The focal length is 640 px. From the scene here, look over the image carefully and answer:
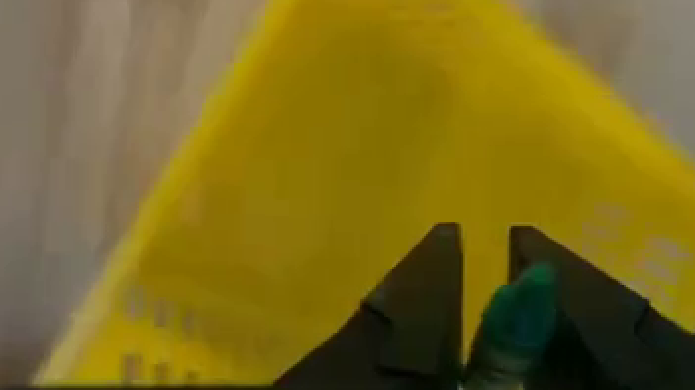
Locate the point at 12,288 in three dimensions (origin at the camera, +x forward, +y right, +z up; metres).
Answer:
(0.170, -0.081, -0.022)

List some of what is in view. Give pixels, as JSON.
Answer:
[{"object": "green crayon", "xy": [517, 315]}]

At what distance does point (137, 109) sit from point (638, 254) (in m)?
0.14

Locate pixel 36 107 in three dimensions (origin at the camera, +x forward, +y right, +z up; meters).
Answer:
(0.156, -0.071, 0.020)

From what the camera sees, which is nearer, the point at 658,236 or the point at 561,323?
the point at 561,323

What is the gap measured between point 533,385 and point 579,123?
0.09 metres

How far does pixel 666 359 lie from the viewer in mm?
61

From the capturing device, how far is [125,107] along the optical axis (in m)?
0.16

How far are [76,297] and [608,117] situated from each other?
142mm

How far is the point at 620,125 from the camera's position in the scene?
15.1 cm

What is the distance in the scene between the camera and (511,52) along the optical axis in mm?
134

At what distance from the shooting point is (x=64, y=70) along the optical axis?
15.4cm

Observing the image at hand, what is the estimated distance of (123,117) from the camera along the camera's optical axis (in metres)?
0.16

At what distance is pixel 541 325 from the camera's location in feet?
0.26

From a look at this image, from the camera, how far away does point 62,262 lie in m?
0.17

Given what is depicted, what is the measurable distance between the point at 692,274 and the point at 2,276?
7.13 inches

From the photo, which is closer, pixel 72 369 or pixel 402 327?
pixel 402 327

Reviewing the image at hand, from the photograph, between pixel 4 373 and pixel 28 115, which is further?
pixel 4 373
